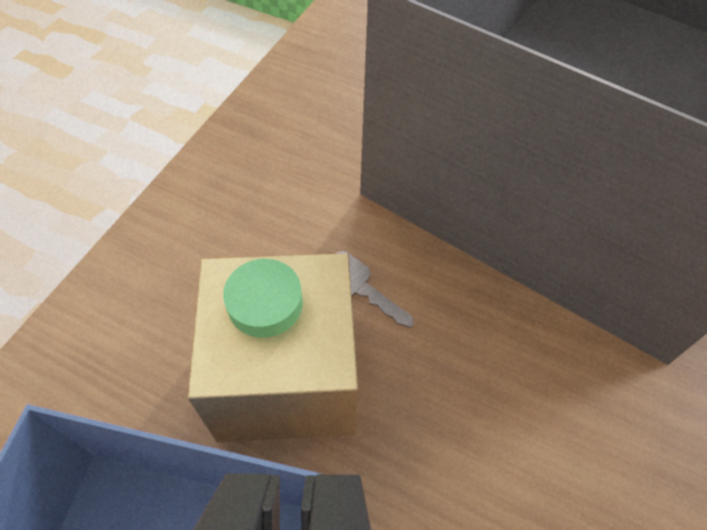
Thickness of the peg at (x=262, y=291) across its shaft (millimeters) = 30
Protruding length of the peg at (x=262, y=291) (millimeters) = 10
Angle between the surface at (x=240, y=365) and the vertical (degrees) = 90
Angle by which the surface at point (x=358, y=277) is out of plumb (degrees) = 90
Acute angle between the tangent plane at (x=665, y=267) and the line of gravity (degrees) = 0
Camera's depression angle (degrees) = 58
